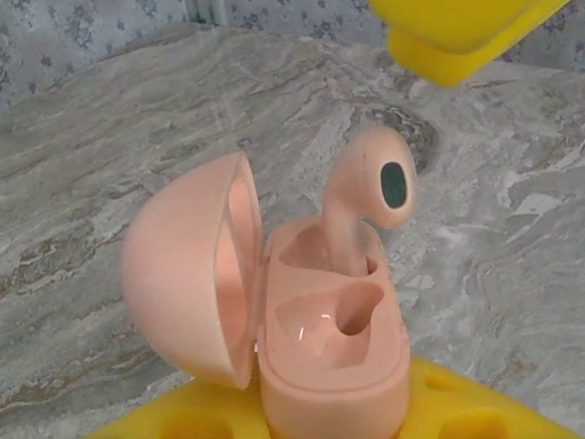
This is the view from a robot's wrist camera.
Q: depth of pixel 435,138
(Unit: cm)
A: ~42.1 centimetres.
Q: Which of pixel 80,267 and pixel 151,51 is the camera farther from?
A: Pixel 151,51.
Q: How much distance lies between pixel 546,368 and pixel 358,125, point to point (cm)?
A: ~26.0 centimetres.
